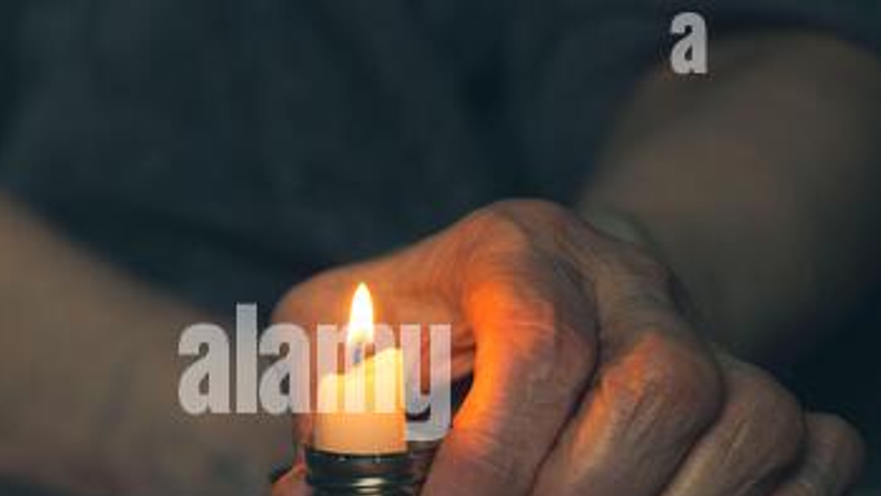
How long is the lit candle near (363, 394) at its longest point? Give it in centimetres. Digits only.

3.7

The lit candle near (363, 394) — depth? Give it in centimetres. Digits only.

52.1

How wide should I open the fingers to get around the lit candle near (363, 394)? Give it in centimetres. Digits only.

1.9

